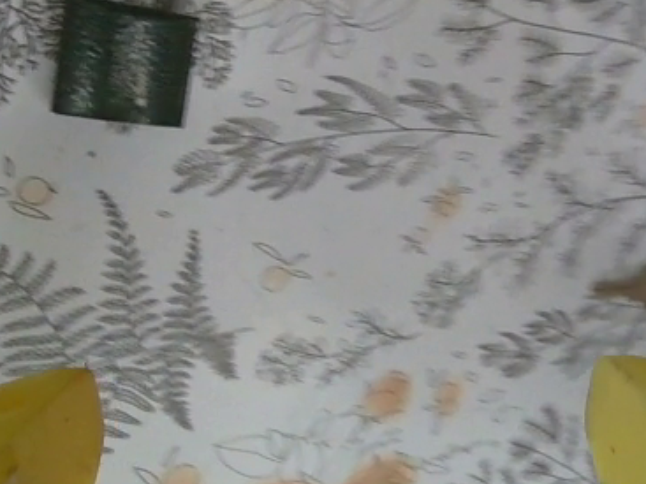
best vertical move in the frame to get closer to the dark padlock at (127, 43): up
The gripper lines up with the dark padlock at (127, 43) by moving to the left.
